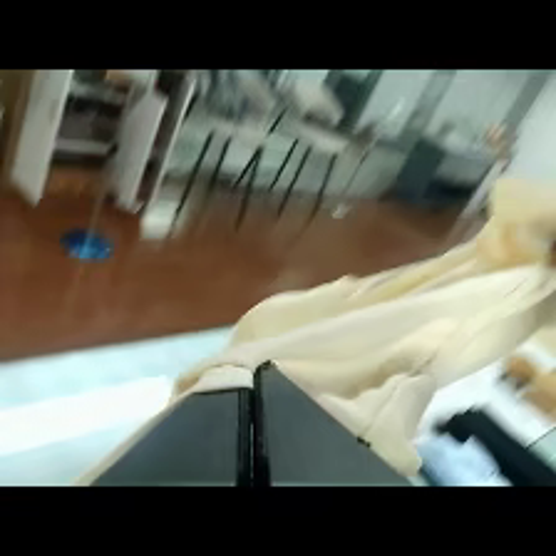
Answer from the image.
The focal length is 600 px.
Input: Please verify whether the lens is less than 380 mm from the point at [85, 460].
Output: No.
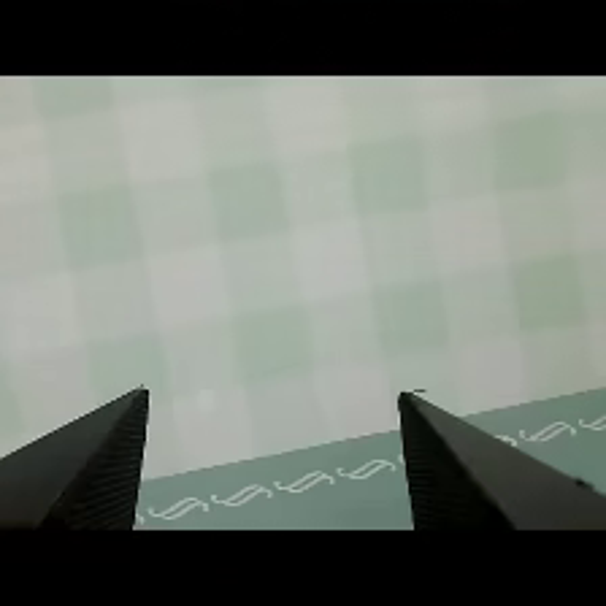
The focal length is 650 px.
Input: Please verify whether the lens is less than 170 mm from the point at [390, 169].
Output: No.
